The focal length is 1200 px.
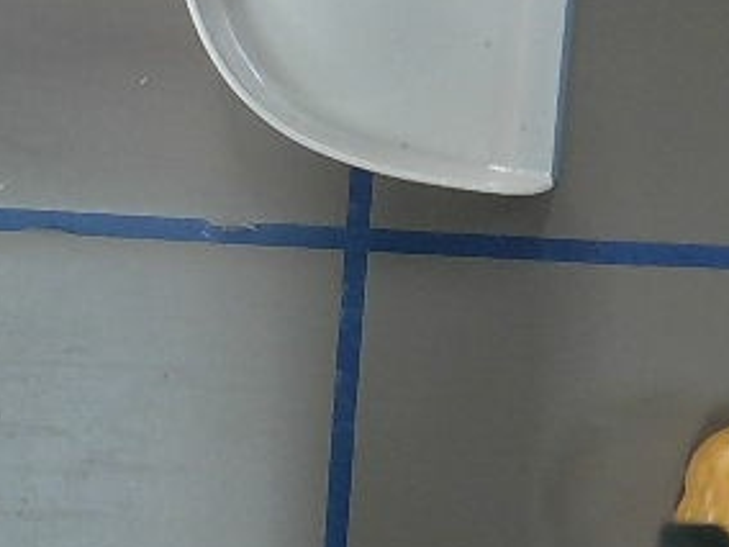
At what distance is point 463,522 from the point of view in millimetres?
527

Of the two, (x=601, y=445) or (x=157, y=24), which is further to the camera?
(x=601, y=445)

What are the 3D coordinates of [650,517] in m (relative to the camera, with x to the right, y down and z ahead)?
(0.121, 0.104, 0.535)

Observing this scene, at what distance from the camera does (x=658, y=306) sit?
526 mm

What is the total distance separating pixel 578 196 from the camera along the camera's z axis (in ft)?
1.70

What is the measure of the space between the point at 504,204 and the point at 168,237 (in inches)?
5.59

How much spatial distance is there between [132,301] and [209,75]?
101 millimetres

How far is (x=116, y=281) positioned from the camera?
50.3cm

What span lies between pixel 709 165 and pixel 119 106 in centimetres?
24.7

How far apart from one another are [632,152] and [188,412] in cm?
21.6

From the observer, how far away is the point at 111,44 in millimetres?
493

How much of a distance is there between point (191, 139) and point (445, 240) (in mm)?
115

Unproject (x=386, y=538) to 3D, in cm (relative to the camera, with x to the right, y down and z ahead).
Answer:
(0.9, 11.4, 52.5)

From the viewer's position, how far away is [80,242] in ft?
1.64

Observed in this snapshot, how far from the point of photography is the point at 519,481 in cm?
52.8

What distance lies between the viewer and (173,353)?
508mm

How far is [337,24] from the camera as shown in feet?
1.64

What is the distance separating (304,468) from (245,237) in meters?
0.10

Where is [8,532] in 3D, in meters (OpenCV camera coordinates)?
(-0.154, 0.113, 0.509)
